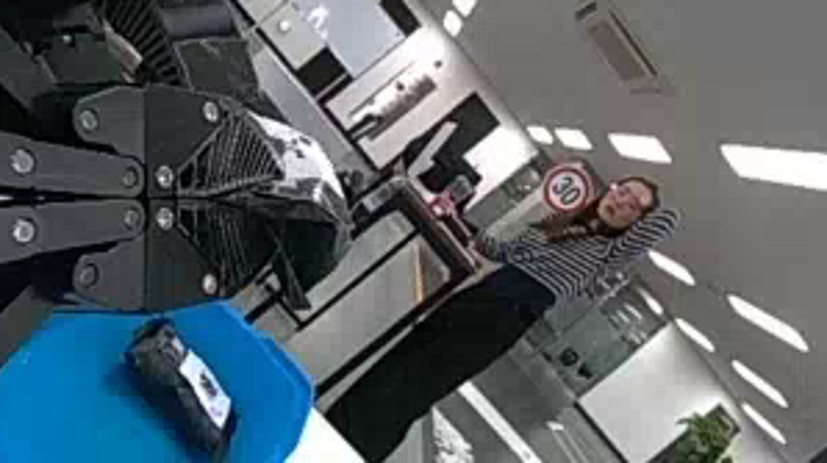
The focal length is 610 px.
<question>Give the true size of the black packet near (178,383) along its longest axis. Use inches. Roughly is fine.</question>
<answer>About 5 inches, I think.</answer>
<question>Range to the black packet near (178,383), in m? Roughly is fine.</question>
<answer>The depth is 0.50 meters.</answer>
